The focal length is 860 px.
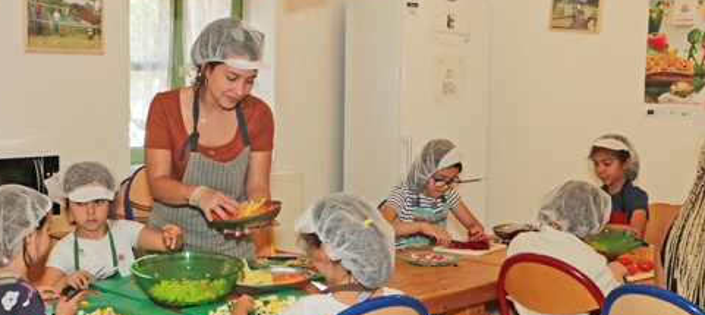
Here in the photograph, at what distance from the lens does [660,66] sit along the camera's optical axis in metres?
4.87

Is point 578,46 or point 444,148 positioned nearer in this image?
point 444,148

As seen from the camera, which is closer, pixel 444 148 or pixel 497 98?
pixel 444 148

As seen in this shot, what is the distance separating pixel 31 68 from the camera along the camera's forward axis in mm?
3983

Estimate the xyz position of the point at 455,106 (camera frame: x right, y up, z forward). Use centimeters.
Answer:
(62, 31, 521)

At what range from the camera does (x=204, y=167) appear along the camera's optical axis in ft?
9.33

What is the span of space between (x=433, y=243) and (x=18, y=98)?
2.02 m

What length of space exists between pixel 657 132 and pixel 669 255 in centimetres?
260

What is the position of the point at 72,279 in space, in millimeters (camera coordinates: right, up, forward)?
(-823, -358, 2506)

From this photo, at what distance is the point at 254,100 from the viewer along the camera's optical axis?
9.85 feet

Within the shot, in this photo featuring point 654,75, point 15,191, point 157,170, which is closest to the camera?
point 15,191

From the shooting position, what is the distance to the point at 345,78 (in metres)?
5.41

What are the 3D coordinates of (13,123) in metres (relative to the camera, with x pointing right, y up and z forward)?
(-1.57, 0.16, 3.94)

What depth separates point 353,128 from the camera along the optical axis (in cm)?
530

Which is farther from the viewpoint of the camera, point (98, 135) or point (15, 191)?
point (98, 135)

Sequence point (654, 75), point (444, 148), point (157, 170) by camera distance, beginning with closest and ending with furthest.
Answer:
point (157, 170) → point (444, 148) → point (654, 75)

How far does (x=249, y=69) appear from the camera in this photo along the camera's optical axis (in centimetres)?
277

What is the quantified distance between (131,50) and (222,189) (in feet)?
7.04

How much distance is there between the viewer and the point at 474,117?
5320 millimetres

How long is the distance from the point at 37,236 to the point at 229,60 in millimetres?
850

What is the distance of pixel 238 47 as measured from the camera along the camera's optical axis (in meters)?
2.78

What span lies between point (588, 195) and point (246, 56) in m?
1.25

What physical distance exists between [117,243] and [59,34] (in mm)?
1578
